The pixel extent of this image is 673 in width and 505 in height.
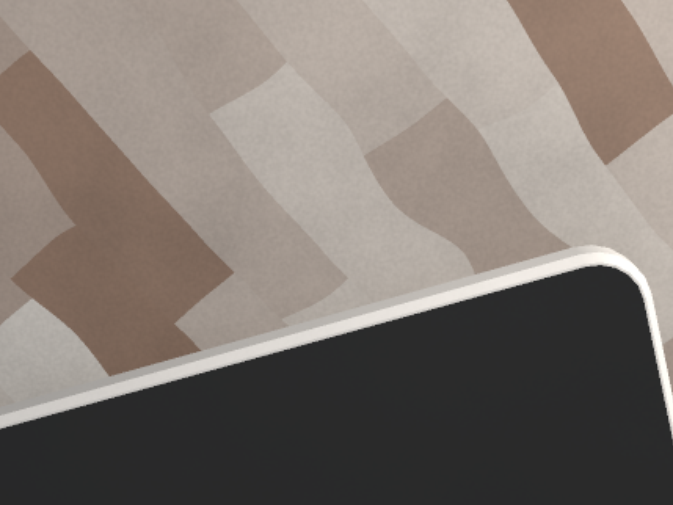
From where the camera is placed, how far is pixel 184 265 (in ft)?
0.617

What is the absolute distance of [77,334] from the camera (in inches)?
7.53

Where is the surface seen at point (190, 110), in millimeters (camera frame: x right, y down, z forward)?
(-26, -25, 181)

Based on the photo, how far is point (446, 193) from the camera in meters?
0.186

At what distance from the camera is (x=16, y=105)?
0.590ft

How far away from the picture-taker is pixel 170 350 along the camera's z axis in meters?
0.192

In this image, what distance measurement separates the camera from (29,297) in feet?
0.620

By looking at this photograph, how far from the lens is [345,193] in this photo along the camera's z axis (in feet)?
0.608

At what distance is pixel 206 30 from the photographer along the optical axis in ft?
0.582

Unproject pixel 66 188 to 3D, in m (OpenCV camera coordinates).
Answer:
(-0.049, -0.012, 0.184)
